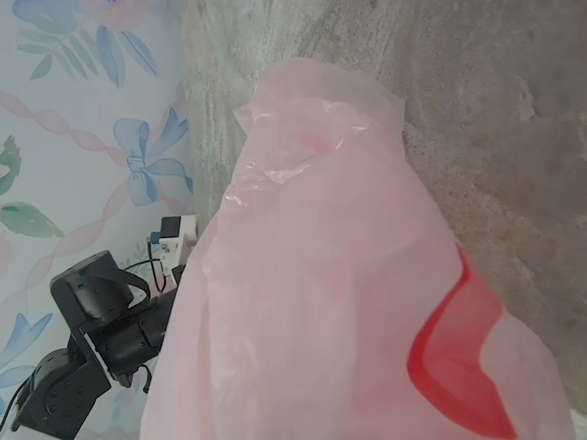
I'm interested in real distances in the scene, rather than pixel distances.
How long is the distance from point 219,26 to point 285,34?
5.74 inches

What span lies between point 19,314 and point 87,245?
14.1cm

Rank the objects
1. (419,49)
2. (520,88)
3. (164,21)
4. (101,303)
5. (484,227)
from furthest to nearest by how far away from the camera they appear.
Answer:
(164,21), (101,303), (419,49), (484,227), (520,88)

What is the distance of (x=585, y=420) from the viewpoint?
8.74 inches

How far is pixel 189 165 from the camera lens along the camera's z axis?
711 mm

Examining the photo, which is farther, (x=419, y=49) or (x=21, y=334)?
(x=21, y=334)

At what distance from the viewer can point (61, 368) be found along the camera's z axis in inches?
14.35

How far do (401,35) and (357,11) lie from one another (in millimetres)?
50

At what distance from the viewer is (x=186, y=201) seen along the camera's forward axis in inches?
28.04

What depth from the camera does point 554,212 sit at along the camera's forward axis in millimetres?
223

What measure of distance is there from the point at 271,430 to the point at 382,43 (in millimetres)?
284

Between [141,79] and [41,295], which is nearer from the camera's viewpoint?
[41,295]

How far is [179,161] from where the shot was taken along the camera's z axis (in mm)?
696

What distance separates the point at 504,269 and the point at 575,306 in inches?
1.57

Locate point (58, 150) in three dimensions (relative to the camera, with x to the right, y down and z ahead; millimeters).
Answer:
(-373, -102, 573)

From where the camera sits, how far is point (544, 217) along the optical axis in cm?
22.7

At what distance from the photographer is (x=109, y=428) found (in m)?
0.68

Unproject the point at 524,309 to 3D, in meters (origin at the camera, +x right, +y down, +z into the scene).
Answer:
(0.142, 0.053, 0.240)

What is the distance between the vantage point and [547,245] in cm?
22.7

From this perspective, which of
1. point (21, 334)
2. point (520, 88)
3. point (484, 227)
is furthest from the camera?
point (21, 334)

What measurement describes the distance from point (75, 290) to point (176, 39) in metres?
0.49

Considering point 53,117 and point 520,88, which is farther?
point 53,117

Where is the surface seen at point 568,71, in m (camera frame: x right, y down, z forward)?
(0.143, -0.072, 0.211)
